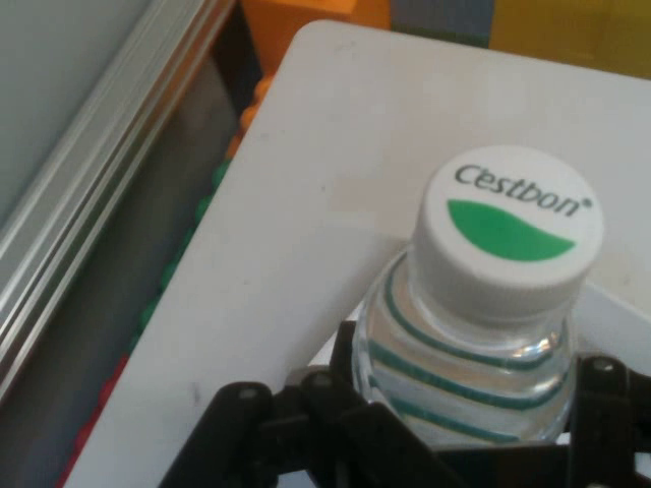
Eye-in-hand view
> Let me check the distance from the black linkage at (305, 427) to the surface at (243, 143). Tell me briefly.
Looks like 18.2 inches.
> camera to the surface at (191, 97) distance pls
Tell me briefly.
Depth: 34.4 inches.
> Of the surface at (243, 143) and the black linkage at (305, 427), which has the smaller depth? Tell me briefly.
Going with the black linkage at (305, 427).
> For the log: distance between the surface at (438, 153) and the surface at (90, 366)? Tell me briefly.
It comes to 18.2 inches.
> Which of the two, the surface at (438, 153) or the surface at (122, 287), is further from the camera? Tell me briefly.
the surface at (122, 287)
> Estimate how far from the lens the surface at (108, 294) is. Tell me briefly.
I'd estimate 27.9 inches.
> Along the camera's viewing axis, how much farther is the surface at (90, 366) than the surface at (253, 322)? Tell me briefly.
9.0 inches, approximately.
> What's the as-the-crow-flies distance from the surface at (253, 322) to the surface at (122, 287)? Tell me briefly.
My estimate is 13.0 inches.
